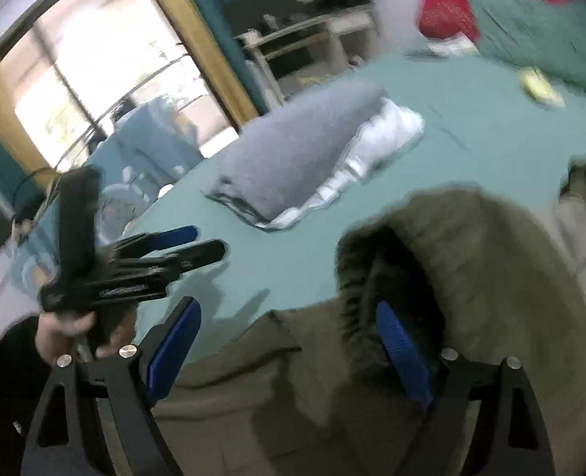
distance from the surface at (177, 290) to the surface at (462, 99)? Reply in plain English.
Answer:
Straight-line distance, the surface at (177, 290) to the surface at (462, 99): 64.1 centimeters.
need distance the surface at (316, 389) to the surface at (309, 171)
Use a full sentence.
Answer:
The surface at (316, 389) and the surface at (309, 171) are 22.5 centimeters apart.
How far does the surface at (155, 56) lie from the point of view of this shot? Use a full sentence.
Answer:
The picture puts the surface at (155, 56) at a depth of 183.9 centimeters.
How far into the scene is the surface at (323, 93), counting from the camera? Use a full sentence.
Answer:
The surface at (323, 93) lies at roughly 31.4 centimeters from the camera.
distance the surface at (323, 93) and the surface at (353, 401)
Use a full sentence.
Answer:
The 3D distance between the surface at (323, 93) and the surface at (353, 401) comes to 36.5 centimeters.
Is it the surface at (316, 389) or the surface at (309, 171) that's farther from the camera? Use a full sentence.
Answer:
As for the surface at (316, 389) and the surface at (309, 171), the farther away is the surface at (309, 171).
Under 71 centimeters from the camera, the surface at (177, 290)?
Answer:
yep
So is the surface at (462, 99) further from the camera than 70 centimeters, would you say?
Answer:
nope
